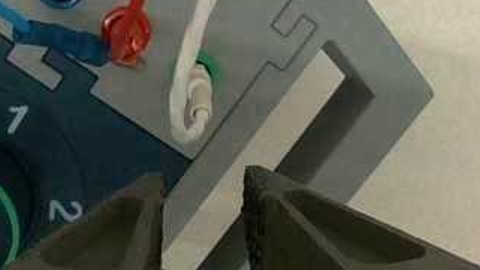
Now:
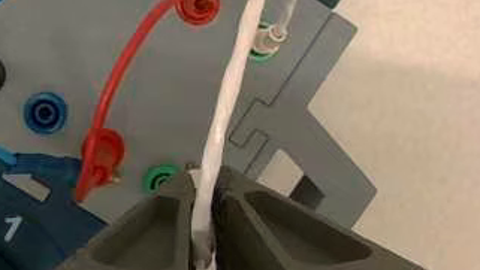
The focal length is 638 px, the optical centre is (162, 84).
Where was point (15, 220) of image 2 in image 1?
[21, 109]
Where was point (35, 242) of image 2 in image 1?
[42, 136]
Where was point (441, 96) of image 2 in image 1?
out of view
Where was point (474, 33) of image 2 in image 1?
out of view
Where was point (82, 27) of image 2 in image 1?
out of view
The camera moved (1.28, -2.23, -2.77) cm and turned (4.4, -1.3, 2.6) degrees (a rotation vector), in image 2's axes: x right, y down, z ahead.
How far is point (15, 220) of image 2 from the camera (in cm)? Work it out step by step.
Match in image 1: (21, 109)
Lens distortion: small
Without the rotation = (21, 109) rotated by (-4.4, 1.3, -2.6) degrees = (38, 164)
Shift in y = 164 - 220 = -56 px
Pixels from centre = 164 - 84 = 80 px
Depth = (focal length * move down - pixels from centre * move ahead) / shift = (638 * (-2.23) - 80 * (-2.77)) / (-56) = (-1422.74 - (-221.6)) / (-56) = -1201.14 / (-56) = 21.4 cm
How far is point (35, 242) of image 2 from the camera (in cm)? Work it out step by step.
Match in image 1: (42, 136)
Lens distortion: small
Without the rotation = (42, 136) rotated by (-4.4, 1.3, -2.6) degrees = (59, 191)
Shift in y = 191 - 242 = -51 px
Pixels from centre = 191 - 84 = 107 px
Depth = (focal length * move down - pixels from centre * move ahead) / shift = (638 * (-2.23) - 107 * (-2.77)) / (-51) = (-1422.74 - (-296.39)) / (-51) = -1126.35 / (-51) = 22.1 cm
